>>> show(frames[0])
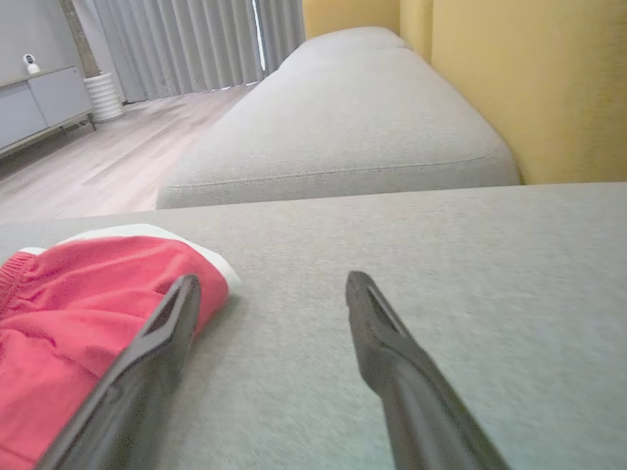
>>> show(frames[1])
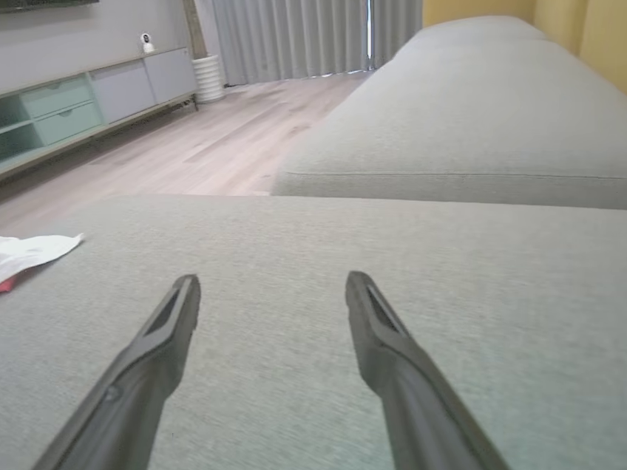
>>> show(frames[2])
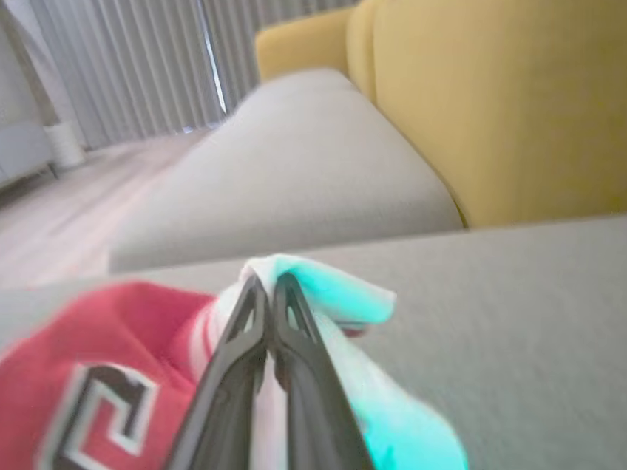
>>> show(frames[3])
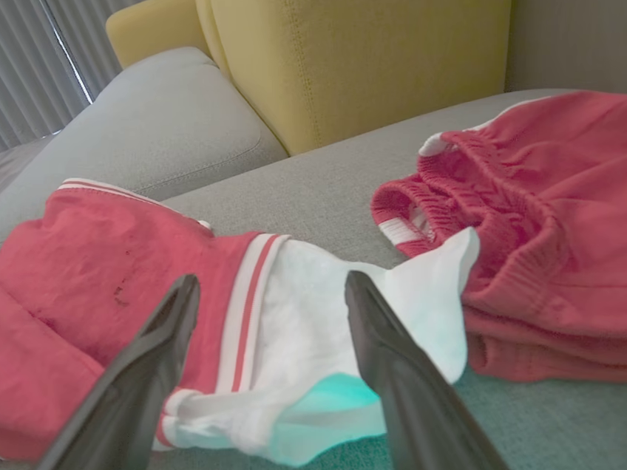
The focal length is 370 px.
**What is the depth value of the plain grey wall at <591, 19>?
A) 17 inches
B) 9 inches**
A

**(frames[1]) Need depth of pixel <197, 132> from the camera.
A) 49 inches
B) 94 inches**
B

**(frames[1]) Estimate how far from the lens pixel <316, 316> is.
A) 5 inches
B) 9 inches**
B

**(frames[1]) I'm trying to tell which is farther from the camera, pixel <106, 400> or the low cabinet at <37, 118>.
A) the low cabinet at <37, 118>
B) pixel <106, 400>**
A

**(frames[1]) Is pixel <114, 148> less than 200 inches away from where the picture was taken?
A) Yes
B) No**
A

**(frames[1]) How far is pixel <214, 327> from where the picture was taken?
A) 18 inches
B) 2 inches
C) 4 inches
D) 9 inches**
D

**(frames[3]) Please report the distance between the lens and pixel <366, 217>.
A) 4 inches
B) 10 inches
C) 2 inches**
B

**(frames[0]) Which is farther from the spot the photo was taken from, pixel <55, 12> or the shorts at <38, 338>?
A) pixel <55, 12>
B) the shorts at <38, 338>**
A

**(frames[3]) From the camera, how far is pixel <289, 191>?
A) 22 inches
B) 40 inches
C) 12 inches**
C

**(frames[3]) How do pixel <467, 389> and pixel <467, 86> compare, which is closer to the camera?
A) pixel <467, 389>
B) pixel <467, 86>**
A

